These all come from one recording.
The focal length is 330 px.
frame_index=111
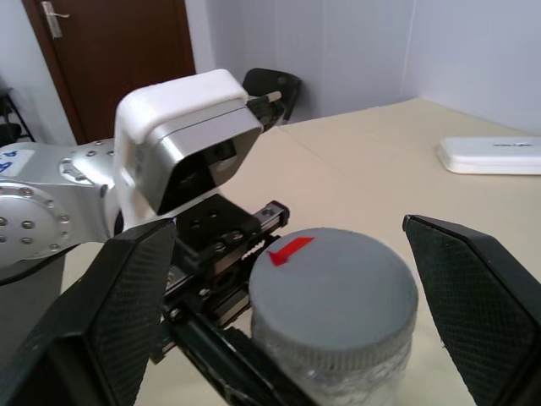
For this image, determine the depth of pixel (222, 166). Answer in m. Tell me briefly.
Depth: 0.130 meters.
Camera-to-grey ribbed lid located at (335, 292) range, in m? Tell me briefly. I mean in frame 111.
The depth is 0.098 meters.
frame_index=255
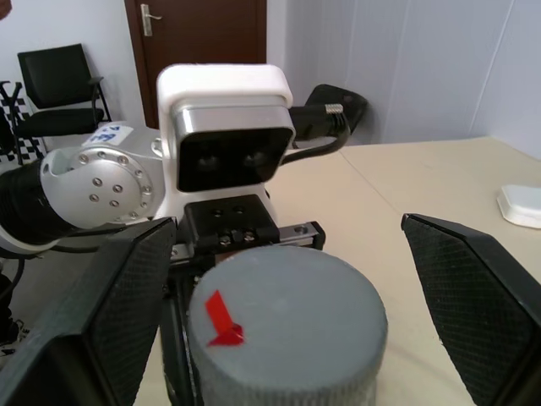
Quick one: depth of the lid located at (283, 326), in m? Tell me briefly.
0.072 meters from the camera.
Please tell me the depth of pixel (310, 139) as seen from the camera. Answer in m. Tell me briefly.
Around 0.149 meters.
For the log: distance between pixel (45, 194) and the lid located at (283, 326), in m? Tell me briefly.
Estimated: 0.195 meters.
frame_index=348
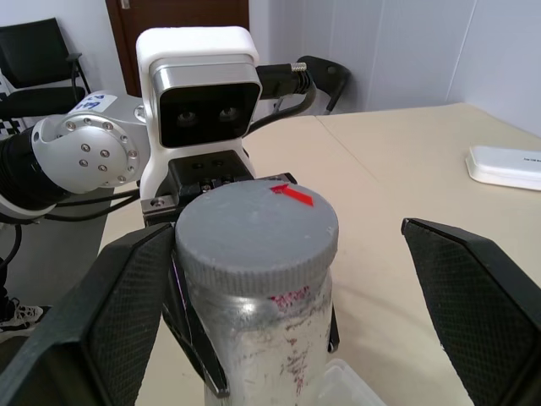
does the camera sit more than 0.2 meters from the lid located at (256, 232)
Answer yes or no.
no
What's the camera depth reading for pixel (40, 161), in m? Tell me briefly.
Its depth is about 0.218 meters.
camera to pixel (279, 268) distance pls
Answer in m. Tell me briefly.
It's 0.081 meters away.
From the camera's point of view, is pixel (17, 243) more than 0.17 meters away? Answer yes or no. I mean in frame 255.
yes
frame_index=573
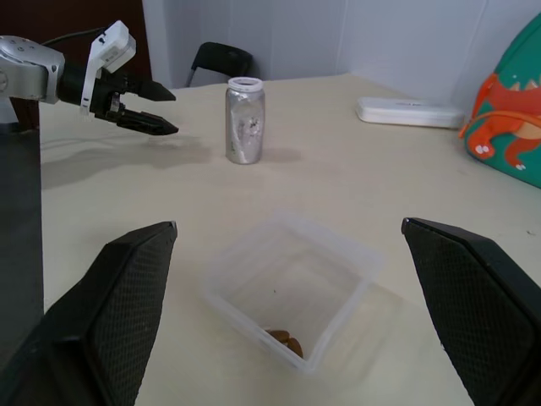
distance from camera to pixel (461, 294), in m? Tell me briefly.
Close to 0.073 meters.
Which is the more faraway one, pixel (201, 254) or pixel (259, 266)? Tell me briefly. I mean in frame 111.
pixel (201, 254)
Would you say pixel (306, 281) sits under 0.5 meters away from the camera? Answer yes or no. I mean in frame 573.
yes
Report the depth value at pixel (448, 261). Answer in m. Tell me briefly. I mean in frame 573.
Looks like 0.079 meters.
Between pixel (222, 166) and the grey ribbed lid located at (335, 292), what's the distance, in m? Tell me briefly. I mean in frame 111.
That's roughly 0.063 meters.
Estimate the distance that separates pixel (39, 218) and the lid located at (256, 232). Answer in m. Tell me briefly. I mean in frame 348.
Looks like 0.243 meters.
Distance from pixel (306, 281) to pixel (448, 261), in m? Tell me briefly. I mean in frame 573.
Roughly 0.222 meters in a straight line.
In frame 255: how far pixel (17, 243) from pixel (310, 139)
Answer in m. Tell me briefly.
~0.214 meters
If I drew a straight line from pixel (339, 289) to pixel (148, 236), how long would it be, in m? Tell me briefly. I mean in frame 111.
Roughly 0.056 meters in a straight line.
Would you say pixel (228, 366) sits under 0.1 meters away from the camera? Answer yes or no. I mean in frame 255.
yes
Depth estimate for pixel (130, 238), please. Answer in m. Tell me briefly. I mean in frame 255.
Roughly 0.076 meters.
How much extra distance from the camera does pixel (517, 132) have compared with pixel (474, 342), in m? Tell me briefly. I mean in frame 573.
Looks like 0.379 meters.
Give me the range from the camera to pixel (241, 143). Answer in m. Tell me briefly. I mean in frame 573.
Looks like 0.445 meters.
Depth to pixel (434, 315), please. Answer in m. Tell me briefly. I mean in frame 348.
Estimated at 0.086 meters.
